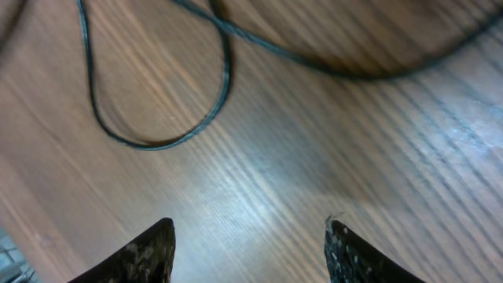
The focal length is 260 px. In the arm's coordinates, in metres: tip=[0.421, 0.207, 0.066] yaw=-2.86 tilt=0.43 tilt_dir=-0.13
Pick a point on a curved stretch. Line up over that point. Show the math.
Curved stretch: pixel (228, 28)
Where the gripper would land: (295, 166)
Error right in the picture ≈ -0.045 m
Error up in the picture ≈ 0.081 m
Picture right, in the arm's axes = (cos(yaw), sin(yaw)) = (cos(-2.86), sin(-2.86)) = (-0.961, -0.278)
Picture up, in the arm's axes = (-sin(yaw), cos(yaw)) = (0.278, -0.961)
Move = error right × picture right + error up × picture up = -0.045 × (-0.961, -0.278) + 0.081 × (0.278, -0.961) = (0.066, -0.065) m
New position = tip + move = (0.421, 0.207) + (0.066, -0.065) = (0.487, 0.142) m
Length of the move = √(0.066² + (-0.065)²) = 0.093 m
Lined up to begin with (within 0.02 m)? 0.093 ≥ 0.02, so no
